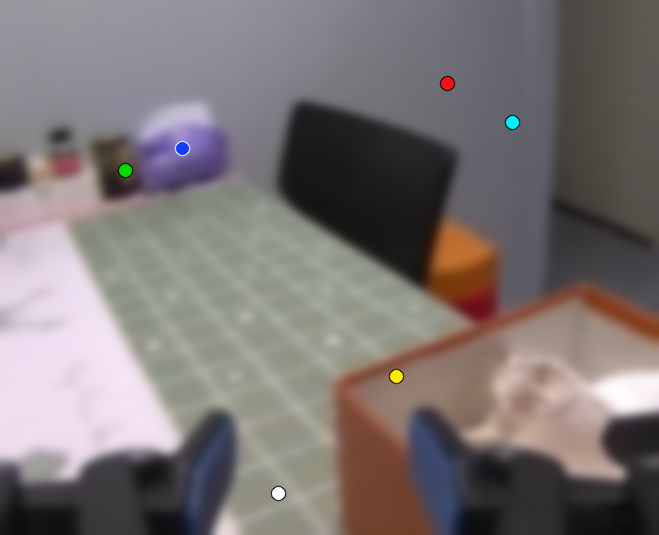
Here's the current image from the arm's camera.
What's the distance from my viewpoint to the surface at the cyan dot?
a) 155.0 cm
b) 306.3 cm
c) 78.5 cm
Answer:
a)
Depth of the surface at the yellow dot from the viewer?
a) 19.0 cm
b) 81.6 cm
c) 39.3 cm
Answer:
c)
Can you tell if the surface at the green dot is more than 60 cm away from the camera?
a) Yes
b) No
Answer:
a)
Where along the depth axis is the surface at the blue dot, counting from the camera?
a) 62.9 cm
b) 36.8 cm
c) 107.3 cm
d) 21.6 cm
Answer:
c)
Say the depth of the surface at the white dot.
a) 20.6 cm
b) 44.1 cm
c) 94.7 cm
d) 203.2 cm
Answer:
b)
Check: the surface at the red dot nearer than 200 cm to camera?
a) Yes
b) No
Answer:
a)
